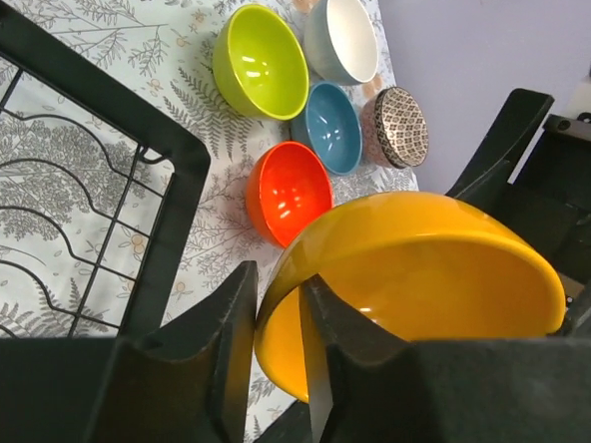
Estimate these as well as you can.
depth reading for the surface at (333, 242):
12.2 cm
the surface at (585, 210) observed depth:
20.9 cm
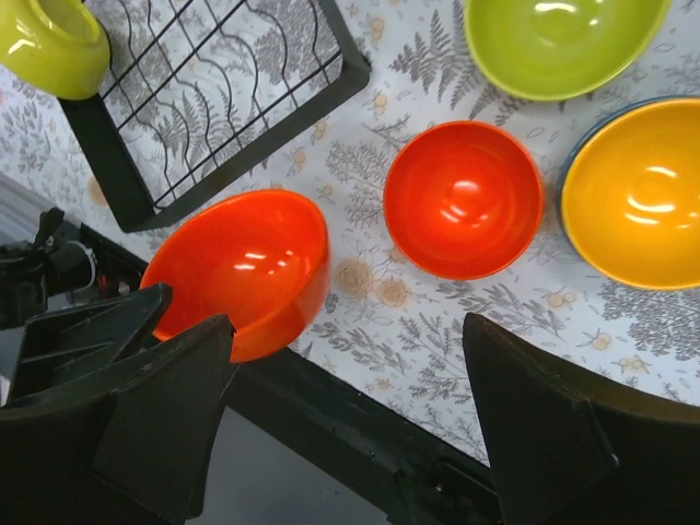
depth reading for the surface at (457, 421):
40.7 cm
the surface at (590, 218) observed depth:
28.2 cm
